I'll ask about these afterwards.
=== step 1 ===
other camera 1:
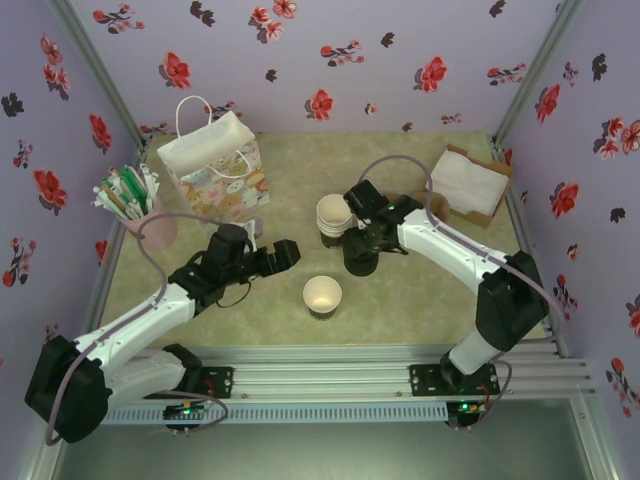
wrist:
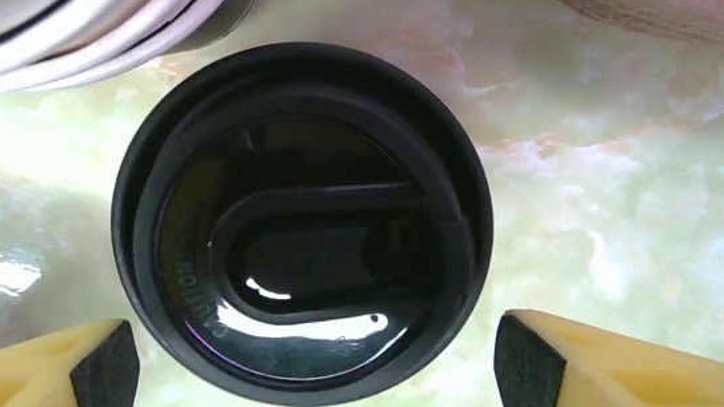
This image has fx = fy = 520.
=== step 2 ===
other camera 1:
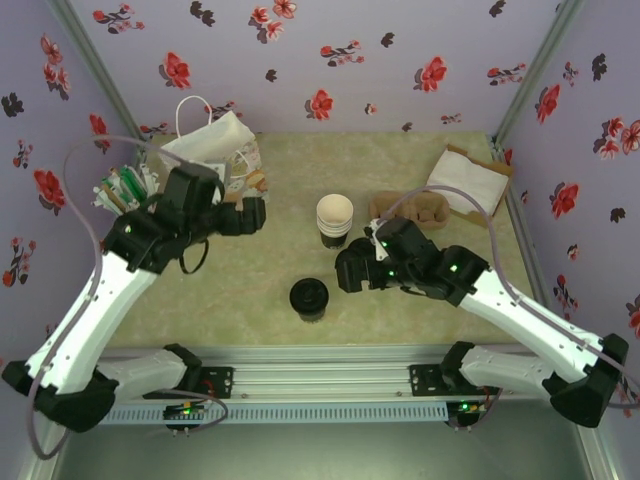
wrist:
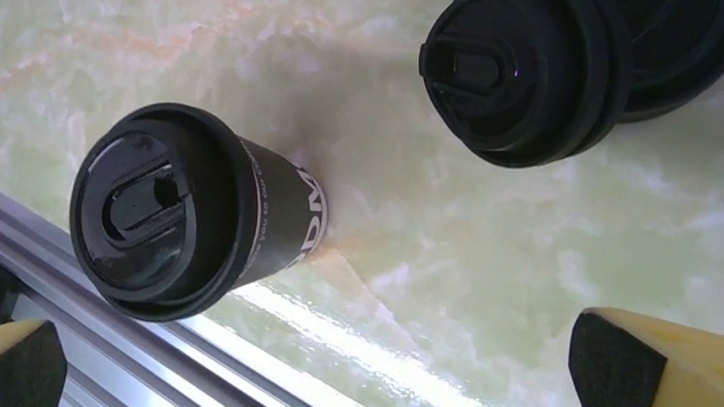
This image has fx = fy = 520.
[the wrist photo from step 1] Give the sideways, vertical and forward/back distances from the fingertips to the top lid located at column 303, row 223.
0.3 centimeters left, 0.3 centimeters up, 3.2 centimeters forward
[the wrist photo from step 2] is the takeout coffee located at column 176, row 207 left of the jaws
Yes
